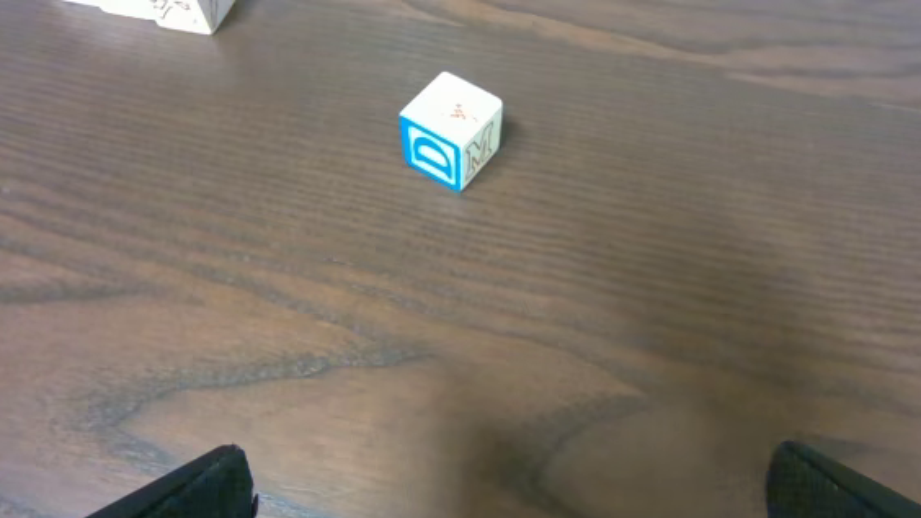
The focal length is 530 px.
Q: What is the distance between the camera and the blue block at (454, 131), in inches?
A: About 8.0 in
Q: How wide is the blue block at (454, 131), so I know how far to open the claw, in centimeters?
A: About 4.2 cm
